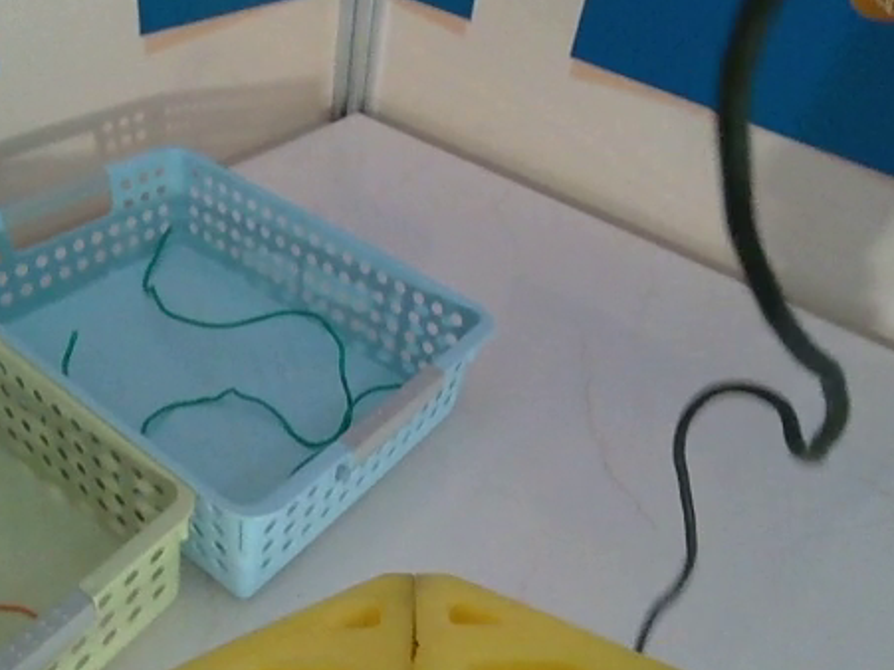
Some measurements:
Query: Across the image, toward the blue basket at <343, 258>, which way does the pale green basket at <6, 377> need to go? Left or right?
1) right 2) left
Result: 1
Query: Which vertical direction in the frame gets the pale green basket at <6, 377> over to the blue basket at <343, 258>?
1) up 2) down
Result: 1
